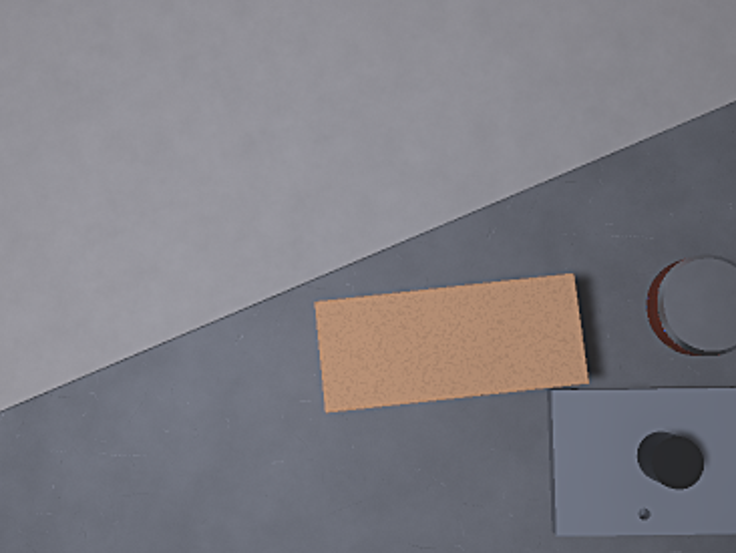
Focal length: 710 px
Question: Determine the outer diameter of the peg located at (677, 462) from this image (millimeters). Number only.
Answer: 41

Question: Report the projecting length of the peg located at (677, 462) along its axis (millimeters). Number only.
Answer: 36

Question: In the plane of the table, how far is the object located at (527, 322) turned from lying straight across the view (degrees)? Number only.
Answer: 6

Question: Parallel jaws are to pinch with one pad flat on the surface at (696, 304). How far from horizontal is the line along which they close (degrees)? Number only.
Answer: 90

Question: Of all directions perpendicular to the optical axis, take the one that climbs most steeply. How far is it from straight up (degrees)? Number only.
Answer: 83

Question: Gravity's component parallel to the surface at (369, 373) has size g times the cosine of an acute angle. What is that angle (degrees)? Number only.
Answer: 90

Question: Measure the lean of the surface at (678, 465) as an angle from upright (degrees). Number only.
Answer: 90

